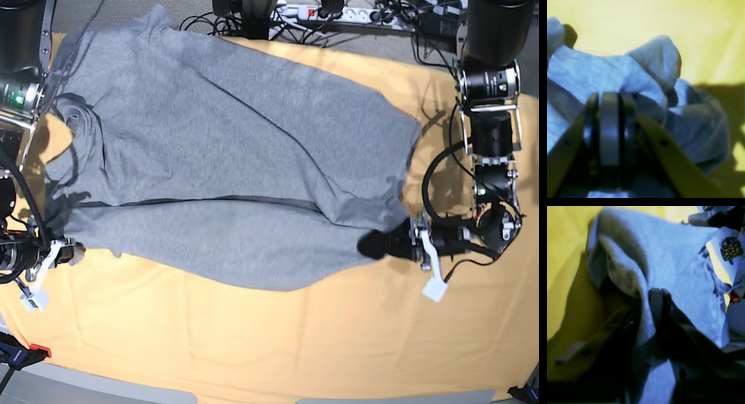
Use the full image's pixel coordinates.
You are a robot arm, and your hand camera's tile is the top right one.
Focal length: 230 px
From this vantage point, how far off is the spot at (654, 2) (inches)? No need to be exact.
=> 7 inches
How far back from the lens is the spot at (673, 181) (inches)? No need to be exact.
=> 3 inches
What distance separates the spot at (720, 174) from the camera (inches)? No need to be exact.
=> 7 inches
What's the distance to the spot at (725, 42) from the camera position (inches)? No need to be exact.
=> 7 inches
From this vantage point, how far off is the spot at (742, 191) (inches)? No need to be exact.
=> 8 inches
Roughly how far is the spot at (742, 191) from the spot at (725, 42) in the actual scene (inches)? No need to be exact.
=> 5 inches
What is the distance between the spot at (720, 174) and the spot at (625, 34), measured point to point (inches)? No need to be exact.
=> 5 inches
